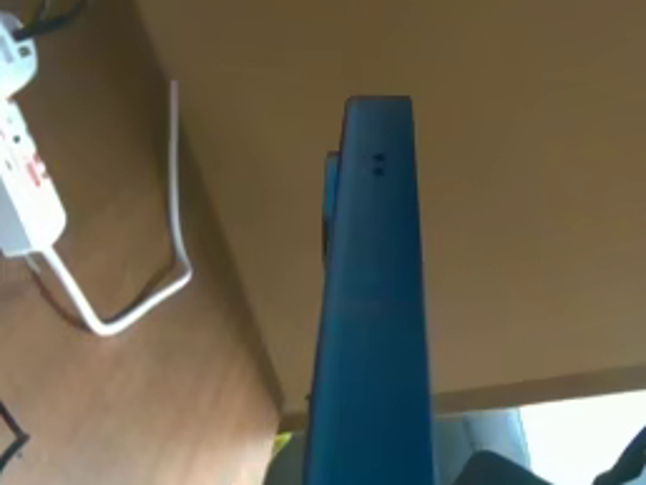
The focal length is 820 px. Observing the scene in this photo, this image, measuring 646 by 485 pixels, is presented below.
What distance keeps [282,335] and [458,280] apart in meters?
0.234

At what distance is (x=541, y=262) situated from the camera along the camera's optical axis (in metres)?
0.911

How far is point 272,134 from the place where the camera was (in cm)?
92.0

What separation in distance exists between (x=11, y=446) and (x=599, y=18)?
65.5cm

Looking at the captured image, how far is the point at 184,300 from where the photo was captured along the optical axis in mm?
831

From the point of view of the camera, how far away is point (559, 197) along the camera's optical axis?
88.1 cm

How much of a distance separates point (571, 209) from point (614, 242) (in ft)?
0.203

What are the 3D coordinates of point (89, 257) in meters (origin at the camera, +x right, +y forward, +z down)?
(-0.185, 0.667, 0.013)

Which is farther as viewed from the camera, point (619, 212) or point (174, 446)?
point (619, 212)

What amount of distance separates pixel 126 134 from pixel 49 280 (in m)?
0.228

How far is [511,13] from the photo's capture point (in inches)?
32.45

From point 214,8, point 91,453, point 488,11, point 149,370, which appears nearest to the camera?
point 91,453

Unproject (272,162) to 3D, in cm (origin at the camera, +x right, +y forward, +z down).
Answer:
(-5.4, 93.3, -8.8)

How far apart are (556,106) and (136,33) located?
44.0 centimetres

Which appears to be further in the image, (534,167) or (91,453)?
(534,167)

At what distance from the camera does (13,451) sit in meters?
0.518

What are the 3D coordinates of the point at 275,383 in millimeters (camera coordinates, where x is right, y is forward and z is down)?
(-59, 1038, 180)

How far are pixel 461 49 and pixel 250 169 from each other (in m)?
0.269

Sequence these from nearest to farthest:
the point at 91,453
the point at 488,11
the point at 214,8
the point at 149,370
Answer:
1. the point at 91,453
2. the point at 149,370
3. the point at 488,11
4. the point at 214,8

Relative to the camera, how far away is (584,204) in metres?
0.879

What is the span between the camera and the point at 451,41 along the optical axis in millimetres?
844

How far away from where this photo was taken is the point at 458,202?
2.969ft
